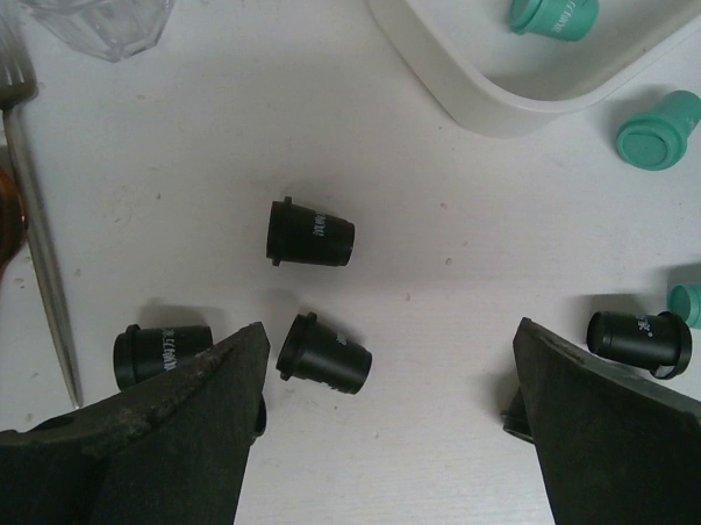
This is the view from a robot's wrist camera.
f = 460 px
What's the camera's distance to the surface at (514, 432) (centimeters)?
23.5

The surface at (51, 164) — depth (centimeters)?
25.5

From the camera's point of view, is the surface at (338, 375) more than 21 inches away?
no

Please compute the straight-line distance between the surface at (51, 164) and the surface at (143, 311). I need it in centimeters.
9.8

